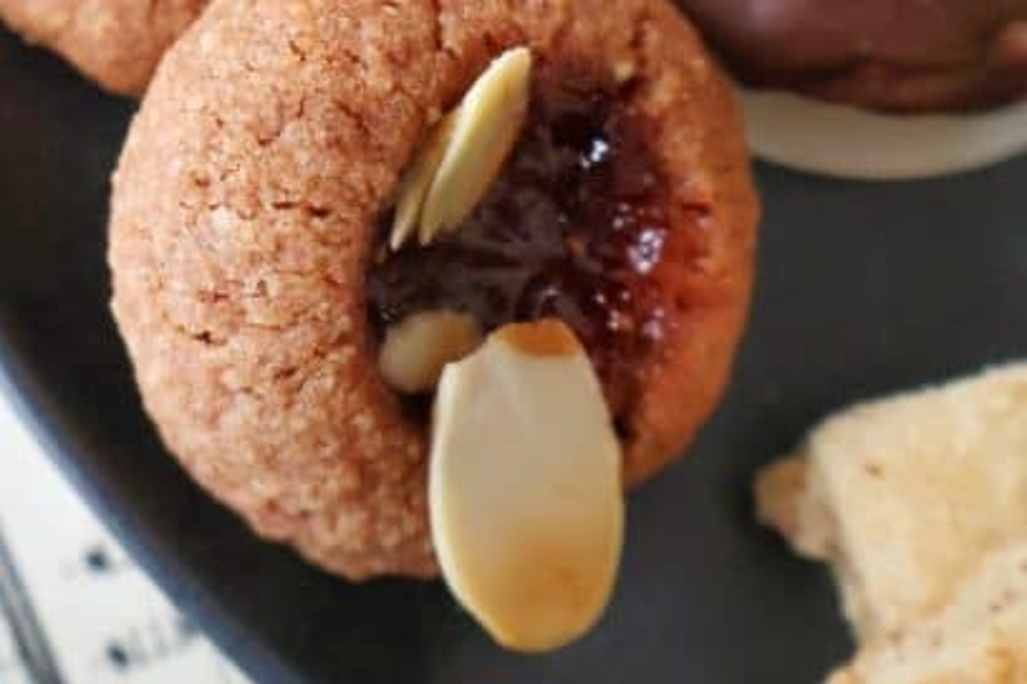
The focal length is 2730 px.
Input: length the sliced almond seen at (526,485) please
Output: 0.8 inches
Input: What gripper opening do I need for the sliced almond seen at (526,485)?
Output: 0.5 inches
